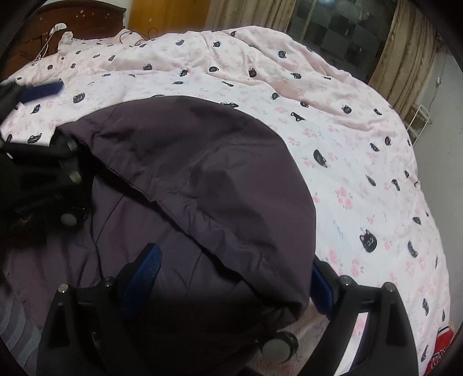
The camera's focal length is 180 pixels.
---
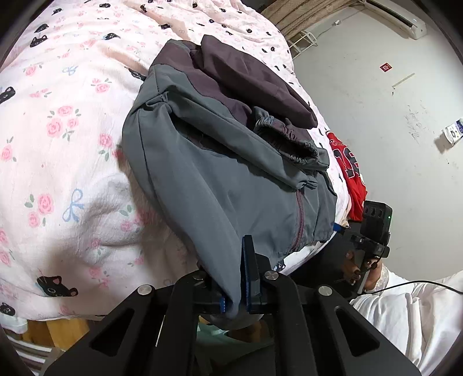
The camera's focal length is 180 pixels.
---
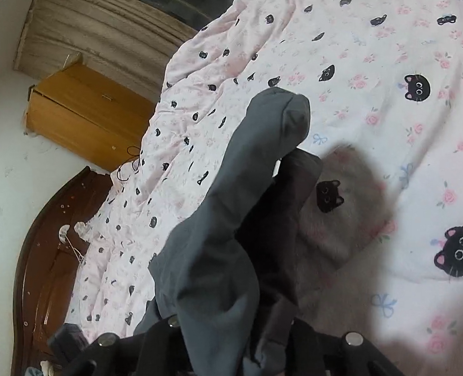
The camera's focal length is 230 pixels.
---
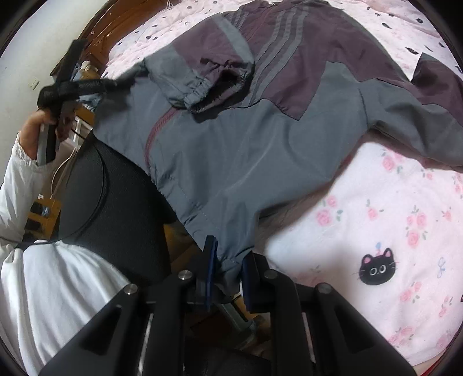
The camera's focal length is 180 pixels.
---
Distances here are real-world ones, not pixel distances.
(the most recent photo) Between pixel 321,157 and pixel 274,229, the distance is 66 millimetres.
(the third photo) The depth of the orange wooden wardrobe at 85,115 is 1441 millimetres.
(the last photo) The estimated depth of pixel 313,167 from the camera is 113 millimetres.
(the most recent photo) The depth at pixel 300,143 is 123 millimetres.
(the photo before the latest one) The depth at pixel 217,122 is 559 millimetres.
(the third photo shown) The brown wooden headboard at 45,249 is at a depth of 1105 millimetres.
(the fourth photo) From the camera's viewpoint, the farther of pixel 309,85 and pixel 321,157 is pixel 309,85.
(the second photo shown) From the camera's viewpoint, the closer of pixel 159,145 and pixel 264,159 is pixel 159,145.
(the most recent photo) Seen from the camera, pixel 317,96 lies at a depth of 129 millimetres.
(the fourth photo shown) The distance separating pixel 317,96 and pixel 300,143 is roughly 57 millimetres.
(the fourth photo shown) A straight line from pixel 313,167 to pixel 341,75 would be 109 millimetres long.
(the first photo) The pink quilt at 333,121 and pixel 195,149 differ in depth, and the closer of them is pixel 195,149.
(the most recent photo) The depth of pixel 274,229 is 137 millimetres.
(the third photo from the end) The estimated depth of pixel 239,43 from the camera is 476 millimetres.
